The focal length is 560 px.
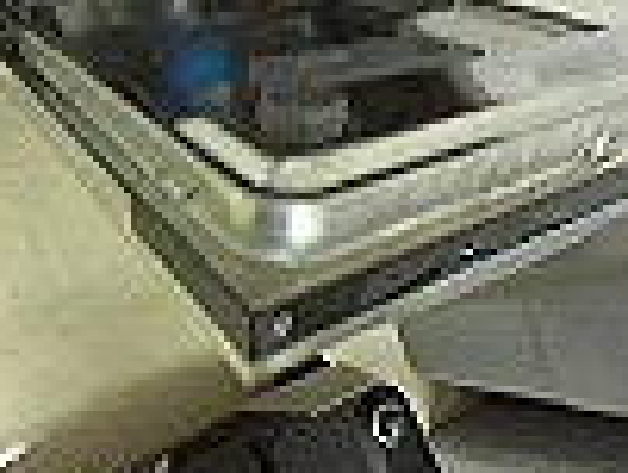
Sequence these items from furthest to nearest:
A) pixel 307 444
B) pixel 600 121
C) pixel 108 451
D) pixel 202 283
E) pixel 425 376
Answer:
pixel 425 376 → pixel 108 451 → pixel 307 444 → pixel 600 121 → pixel 202 283

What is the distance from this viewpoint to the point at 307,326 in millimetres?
306

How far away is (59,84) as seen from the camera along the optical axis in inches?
18.63

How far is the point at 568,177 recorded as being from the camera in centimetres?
41.8

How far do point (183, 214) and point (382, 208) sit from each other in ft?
0.37

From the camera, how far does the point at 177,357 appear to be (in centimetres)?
92.9

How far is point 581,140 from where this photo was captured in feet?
1.36

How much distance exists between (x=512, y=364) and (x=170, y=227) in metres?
0.82

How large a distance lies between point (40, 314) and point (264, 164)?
68.2cm

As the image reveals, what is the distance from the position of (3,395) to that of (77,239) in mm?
260

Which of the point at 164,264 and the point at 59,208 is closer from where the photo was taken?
the point at 164,264

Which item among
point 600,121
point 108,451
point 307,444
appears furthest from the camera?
point 108,451

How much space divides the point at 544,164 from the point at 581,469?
0.69 m

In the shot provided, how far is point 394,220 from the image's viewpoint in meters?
0.33

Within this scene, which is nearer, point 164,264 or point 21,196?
point 164,264

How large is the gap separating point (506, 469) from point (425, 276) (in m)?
0.83

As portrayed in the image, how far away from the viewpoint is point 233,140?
0.31m

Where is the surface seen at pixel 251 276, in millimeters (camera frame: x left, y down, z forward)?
(33, 21, 295)

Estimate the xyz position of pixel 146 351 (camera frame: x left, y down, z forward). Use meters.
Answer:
(0.278, 0.191, 0.904)

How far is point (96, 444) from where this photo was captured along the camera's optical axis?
0.84 metres

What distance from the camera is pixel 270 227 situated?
0.29 meters

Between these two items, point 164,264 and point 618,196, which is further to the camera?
point 618,196

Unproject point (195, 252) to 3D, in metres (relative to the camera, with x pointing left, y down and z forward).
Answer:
(0.065, 0.009, 0.304)
